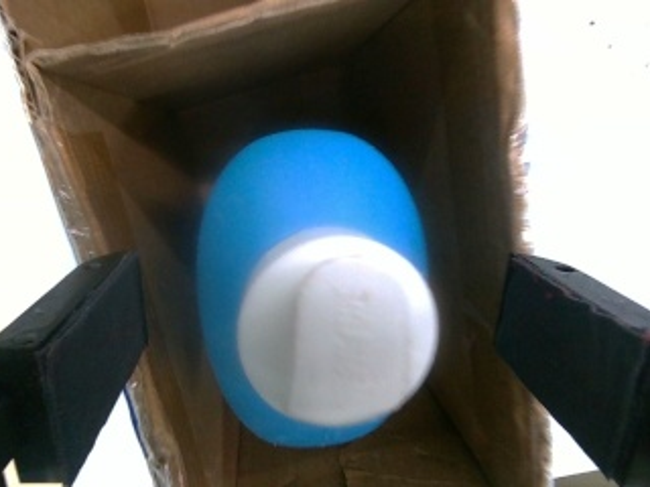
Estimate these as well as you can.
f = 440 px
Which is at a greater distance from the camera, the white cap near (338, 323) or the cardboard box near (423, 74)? cardboard box
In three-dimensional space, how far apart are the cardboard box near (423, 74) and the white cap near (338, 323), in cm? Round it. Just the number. 9
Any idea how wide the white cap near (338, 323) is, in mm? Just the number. 33
